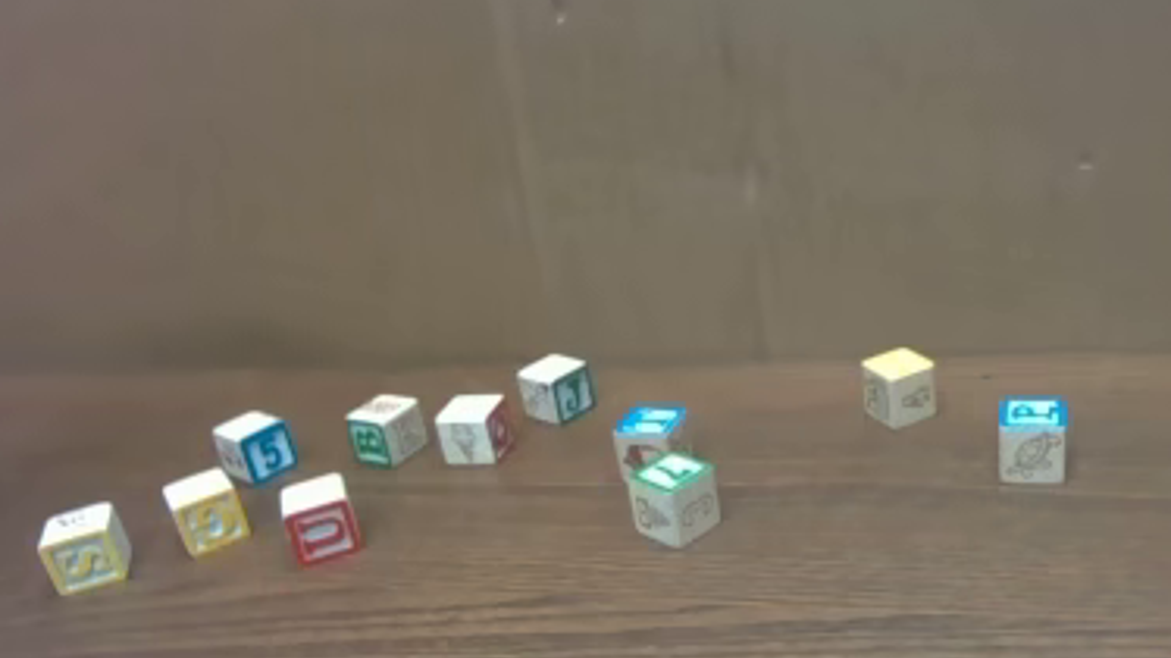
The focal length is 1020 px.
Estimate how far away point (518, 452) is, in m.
0.58
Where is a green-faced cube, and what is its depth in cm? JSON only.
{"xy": [674, 490], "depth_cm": 45.8}
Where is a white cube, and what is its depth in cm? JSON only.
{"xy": [897, 374], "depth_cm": 53.2}
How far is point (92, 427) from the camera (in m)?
0.70
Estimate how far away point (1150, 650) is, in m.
0.37
